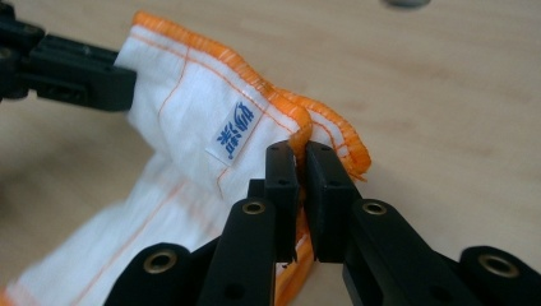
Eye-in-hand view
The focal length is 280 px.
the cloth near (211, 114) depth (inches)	4.1
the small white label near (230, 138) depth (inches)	4.0
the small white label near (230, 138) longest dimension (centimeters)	2.3
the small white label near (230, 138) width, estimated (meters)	0.010
